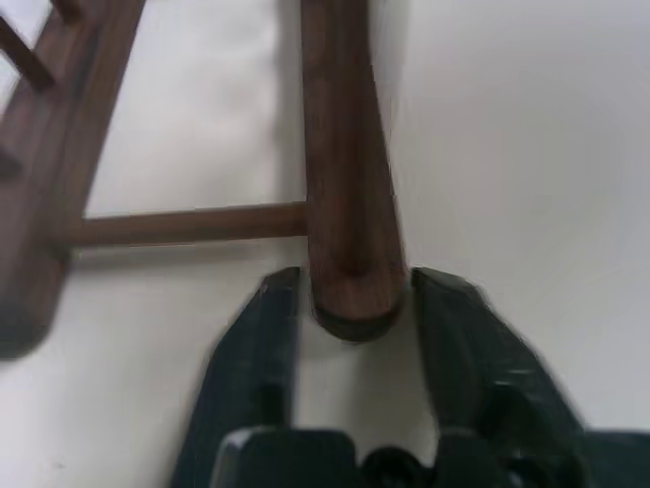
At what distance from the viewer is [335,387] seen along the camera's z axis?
0.09 m

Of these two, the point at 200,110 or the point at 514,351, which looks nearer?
the point at 514,351

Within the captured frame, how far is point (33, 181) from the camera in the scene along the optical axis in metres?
0.12

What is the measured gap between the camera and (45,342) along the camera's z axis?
10.9 cm

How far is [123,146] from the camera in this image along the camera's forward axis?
134 millimetres

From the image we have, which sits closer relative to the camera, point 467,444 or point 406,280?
point 467,444

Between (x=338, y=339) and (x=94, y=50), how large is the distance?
0.474ft

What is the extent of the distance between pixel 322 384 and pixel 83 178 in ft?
0.33

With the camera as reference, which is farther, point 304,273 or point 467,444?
point 304,273

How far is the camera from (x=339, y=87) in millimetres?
130

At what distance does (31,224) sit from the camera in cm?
11.3

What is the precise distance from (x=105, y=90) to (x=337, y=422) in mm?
140

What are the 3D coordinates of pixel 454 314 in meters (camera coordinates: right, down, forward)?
(0.026, 0.014, 0.080)

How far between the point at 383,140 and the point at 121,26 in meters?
0.12

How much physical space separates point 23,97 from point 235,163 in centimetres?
8.3

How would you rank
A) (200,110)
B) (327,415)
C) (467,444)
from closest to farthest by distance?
(467,444), (327,415), (200,110)

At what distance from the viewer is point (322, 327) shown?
101 millimetres

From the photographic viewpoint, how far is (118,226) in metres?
0.11

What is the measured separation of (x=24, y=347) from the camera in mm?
111

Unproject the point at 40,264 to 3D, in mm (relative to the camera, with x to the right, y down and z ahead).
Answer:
(-81, 5, 113)

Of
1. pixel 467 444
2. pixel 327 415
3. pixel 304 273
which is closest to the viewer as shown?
pixel 467 444

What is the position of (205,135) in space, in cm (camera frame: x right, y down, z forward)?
(-4.0, -3.7, 13.5)

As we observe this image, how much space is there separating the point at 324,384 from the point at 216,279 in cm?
4.1
